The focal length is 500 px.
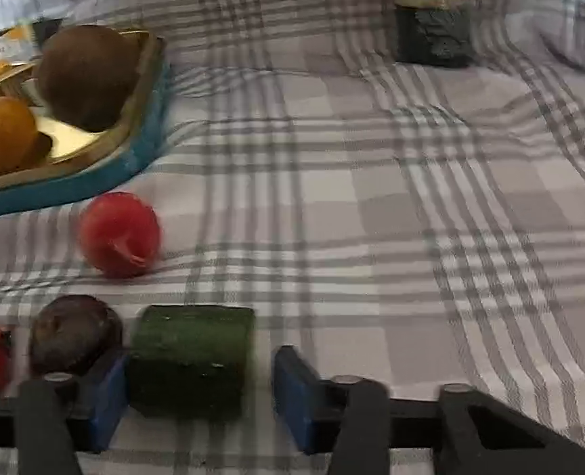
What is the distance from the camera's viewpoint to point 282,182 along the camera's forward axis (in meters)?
0.246

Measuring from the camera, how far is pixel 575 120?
258mm

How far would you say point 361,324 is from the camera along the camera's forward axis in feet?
0.601

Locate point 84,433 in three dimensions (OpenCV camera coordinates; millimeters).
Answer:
(-37, 36, 82)

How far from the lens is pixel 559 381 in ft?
0.511

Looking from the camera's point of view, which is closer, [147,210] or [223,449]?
[223,449]

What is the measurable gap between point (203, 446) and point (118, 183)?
0.145 m

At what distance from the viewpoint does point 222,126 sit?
278mm

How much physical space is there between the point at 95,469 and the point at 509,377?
5.64 inches

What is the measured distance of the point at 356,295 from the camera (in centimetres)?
19.3

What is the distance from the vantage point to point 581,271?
0.189 m

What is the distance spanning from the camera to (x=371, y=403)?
8.6cm

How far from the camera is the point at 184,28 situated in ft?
1.236

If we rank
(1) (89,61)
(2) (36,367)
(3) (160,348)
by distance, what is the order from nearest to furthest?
1. (3) (160,348)
2. (2) (36,367)
3. (1) (89,61)

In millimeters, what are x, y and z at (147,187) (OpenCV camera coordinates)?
(-72, -25, 243)

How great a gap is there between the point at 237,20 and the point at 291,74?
3.67 inches

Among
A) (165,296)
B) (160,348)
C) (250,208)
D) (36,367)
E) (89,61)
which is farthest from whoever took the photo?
(89,61)

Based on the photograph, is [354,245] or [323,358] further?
[354,245]

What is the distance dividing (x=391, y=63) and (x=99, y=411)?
11.78 inches

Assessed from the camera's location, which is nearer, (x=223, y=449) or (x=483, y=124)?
(x=223, y=449)

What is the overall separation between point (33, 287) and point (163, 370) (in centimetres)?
10.5

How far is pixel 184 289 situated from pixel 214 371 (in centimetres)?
7.2

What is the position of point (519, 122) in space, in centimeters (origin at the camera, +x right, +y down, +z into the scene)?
(13.2, -6.4, 26.5)
